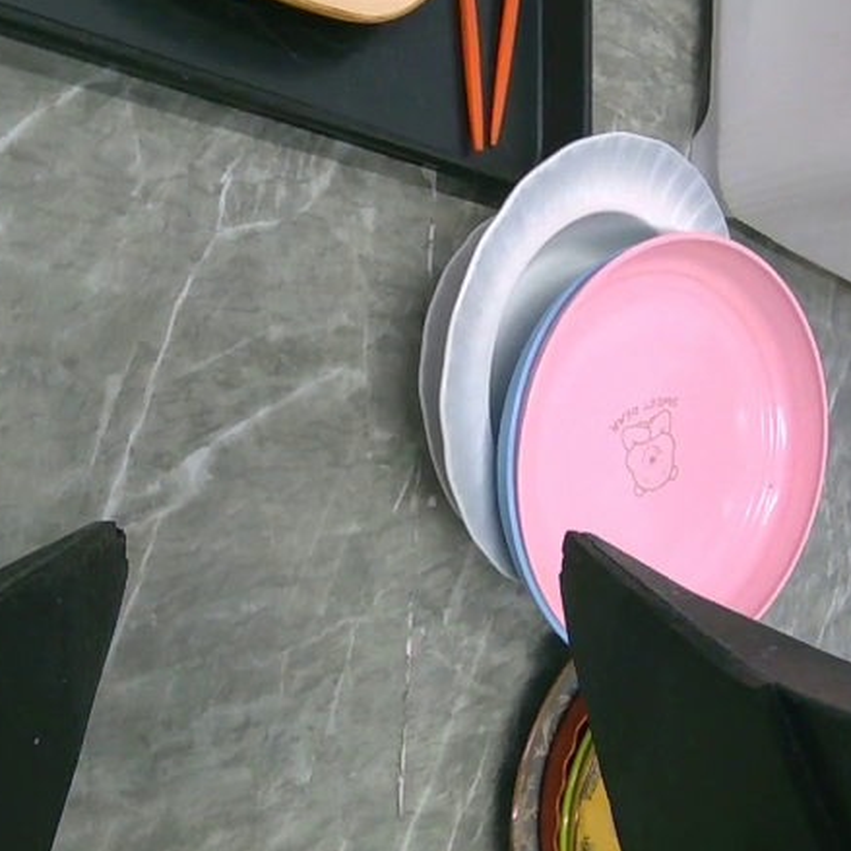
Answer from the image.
[INFO] TCP lateral offset to the pink plate at column 673, row 441: Right: 15cm
[INFO] the white plate at column 613, row 189 horizontal offset from tool tip: Right: 11cm
[INFO] estimated depth of the pink plate at column 673, row 441: 37cm
